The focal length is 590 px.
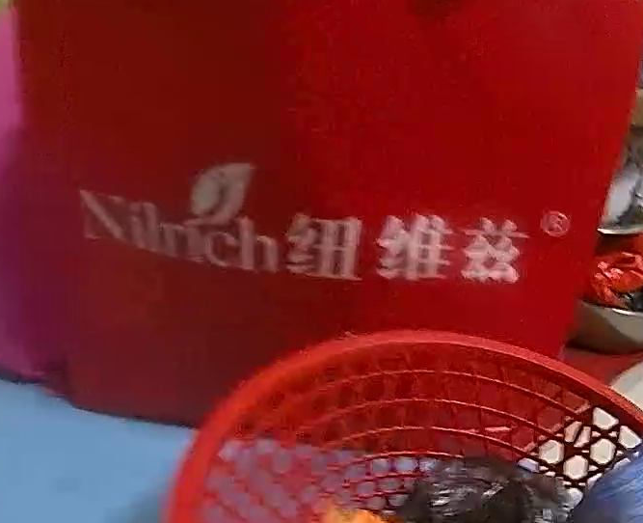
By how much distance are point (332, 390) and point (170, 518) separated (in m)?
0.12

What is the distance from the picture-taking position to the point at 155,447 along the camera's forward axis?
1.299ft

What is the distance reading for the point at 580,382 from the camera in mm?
274

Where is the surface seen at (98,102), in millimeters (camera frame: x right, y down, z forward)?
(-113, -87, 283)

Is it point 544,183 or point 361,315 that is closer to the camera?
point 544,183

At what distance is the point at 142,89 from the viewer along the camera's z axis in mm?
269

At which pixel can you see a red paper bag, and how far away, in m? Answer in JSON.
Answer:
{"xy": [320, 167], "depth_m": 0.272}

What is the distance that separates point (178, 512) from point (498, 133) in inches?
8.43

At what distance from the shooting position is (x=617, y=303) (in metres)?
1.14

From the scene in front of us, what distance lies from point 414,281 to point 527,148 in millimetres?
91

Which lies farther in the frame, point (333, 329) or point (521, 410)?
point (333, 329)

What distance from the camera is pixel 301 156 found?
0.27 meters

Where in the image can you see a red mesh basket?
[407, 379]

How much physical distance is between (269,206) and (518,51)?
138 mm

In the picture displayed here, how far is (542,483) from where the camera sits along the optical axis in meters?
0.28

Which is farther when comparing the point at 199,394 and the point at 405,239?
the point at 199,394

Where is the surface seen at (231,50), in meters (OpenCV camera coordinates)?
(-0.039, -0.094, 0.246)

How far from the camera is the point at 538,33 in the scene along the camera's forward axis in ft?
0.79

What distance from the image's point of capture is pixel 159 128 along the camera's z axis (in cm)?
27.8
